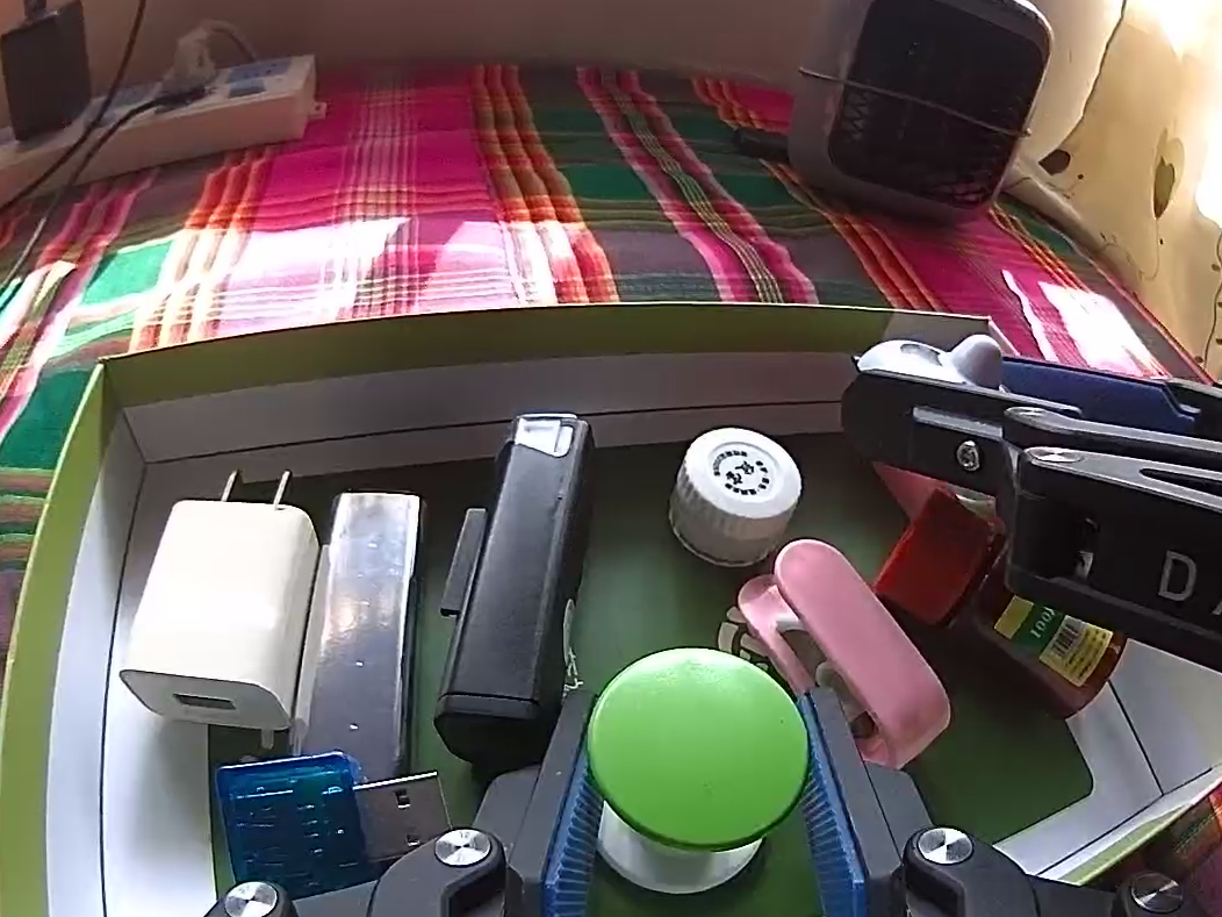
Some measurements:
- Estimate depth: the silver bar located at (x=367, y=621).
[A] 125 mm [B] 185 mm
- [A] 125 mm
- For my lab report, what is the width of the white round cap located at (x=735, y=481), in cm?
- 2.6 cm
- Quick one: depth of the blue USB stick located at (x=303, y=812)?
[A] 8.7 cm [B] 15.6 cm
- [A] 8.7 cm
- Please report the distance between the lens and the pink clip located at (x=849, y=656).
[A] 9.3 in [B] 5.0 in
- [B] 5.0 in
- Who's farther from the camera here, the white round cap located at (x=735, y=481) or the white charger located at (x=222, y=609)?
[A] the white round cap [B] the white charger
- [A] the white round cap
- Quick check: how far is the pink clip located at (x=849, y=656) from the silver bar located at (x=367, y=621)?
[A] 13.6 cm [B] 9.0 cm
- [B] 9.0 cm
